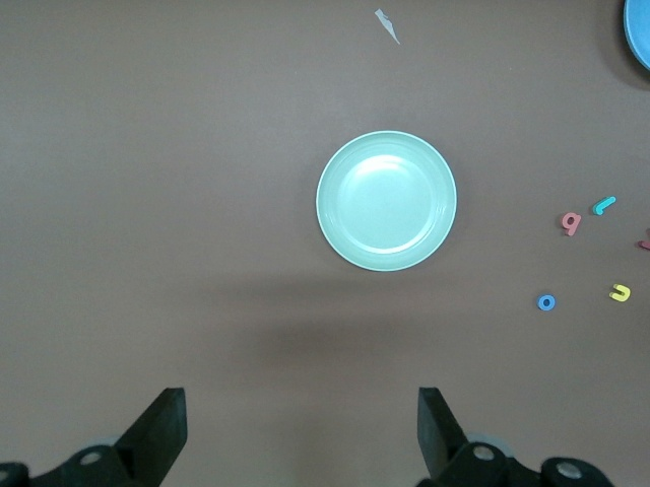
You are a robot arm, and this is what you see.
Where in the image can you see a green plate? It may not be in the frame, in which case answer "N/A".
(386,201)
